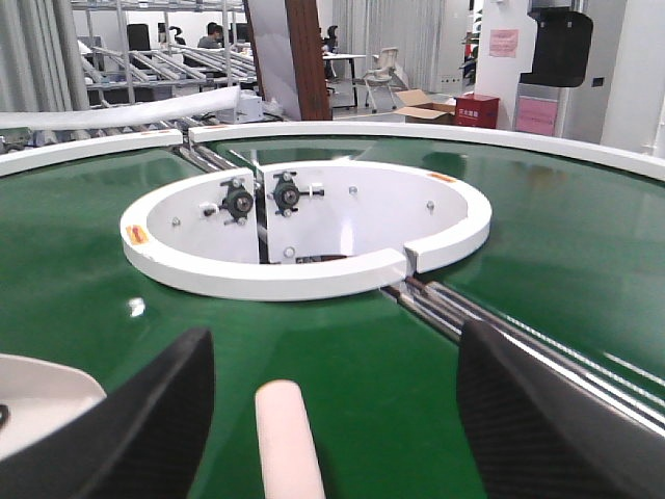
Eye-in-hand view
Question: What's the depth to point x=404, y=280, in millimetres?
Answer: Somewhere near 719 millimetres.

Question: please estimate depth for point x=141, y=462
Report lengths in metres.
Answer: Around 0.076 metres.

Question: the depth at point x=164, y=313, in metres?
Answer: Its depth is about 0.639 metres.

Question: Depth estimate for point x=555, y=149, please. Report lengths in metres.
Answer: Its depth is about 1.426 metres.

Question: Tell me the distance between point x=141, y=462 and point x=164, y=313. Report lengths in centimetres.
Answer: Around 59.5 centimetres, point to point.

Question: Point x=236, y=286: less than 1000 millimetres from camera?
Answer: yep

